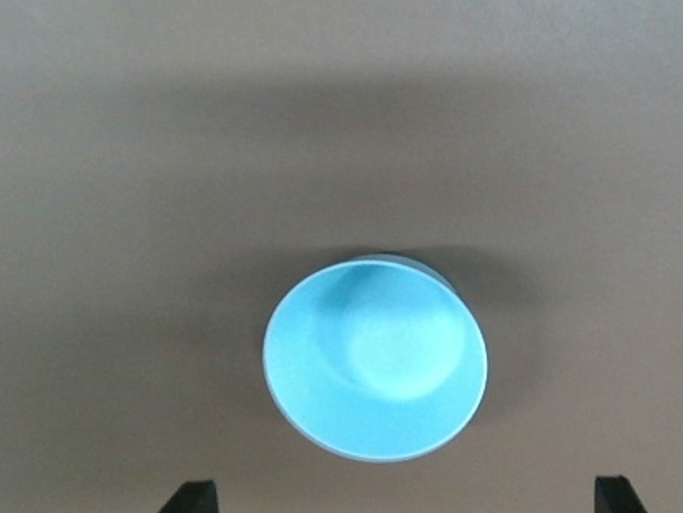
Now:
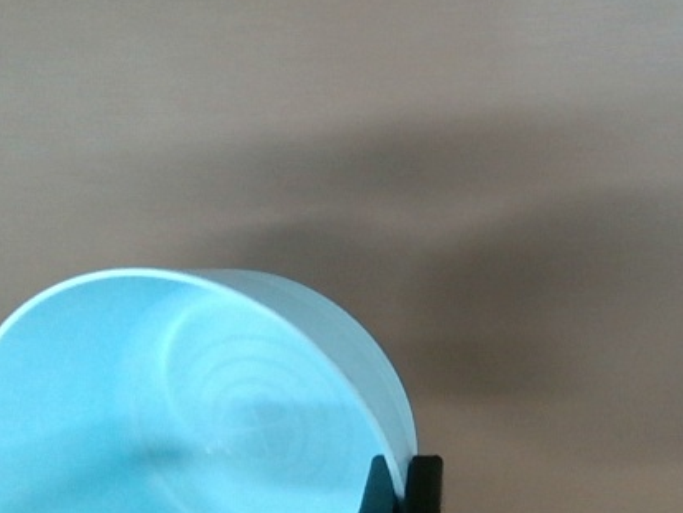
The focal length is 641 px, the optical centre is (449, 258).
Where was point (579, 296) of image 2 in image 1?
[190, 214]
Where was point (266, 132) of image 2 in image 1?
out of view
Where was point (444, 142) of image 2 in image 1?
[87, 93]
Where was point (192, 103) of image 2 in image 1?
out of view
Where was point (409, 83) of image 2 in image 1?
[58, 46]
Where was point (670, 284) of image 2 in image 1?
[251, 209]
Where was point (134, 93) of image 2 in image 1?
out of view
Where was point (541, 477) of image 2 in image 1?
[173, 348]
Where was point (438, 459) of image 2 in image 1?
on the gripper
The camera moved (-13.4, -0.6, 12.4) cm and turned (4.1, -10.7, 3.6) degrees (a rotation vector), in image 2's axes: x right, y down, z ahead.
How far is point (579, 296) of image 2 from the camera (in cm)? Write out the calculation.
In image 1: (190, 214)
Lens distortion: small
With the camera's turn undone = (190, 214) rotated by (-4.1, 10.7, -3.6) degrees = (320, 273)
Disparity in x = 320 - 579 = -259 px
Pixels from centre = 320 - 449 = -129 px
Depth = (focal length * move right - pixels from centre * move ahead) / disparity = (641 * (-13.4) - (-129) * 12.4) / (-259) = (-8589.4 - (-1599.6)) / (-259) = -6989.8 / (-259) = 27.0 cm
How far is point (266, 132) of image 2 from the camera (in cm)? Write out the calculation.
In image 1: out of view, so can't triangulate
Depth by eye: about 27.6 cm
